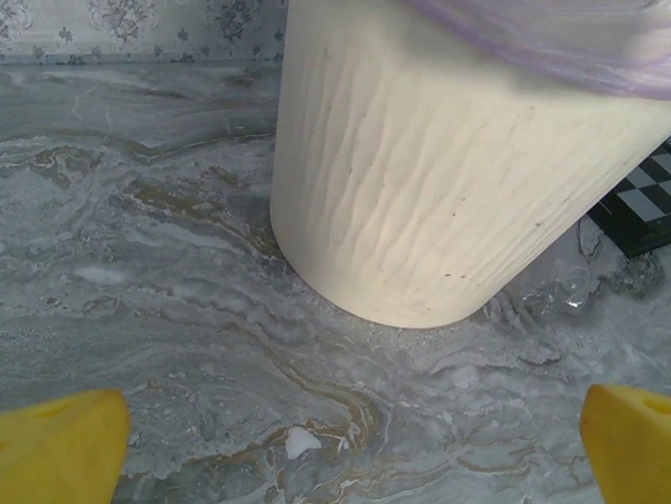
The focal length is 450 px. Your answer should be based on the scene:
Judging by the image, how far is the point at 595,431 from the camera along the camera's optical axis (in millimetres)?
88

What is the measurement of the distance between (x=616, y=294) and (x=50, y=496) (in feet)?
1.572

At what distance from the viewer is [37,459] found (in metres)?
0.070

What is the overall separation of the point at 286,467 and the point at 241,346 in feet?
0.273

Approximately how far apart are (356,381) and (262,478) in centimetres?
8.7

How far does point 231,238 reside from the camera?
1.200ft

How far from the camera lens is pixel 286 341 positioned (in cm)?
32.1

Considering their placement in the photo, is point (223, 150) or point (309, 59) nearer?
point (309, 59)

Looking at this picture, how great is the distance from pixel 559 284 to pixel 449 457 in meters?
0.213

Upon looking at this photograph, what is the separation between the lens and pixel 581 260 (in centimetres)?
45.1

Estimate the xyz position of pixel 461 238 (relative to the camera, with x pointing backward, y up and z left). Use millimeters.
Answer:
(-252, 8, -71)

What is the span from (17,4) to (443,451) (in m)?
0.530

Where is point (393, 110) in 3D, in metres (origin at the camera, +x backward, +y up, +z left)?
(-0.204, 0.064, -0.026)

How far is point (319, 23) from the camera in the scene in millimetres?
206

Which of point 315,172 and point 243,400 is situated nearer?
point 315,172

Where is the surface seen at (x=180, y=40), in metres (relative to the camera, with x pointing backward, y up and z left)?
(-0.509, 0.240, 0.176)

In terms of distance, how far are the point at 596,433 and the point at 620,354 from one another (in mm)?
361

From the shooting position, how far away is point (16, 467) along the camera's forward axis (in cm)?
6.6

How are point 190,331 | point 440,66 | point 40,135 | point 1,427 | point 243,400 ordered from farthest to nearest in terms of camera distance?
point 40,135 → point 190,331 → point 243,400 → point 440,66 → point 1,427

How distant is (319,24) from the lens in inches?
8.13

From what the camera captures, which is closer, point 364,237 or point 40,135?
point 364,237

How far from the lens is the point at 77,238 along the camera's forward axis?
33.3 cm

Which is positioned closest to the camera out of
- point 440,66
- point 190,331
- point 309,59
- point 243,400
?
point 440,66
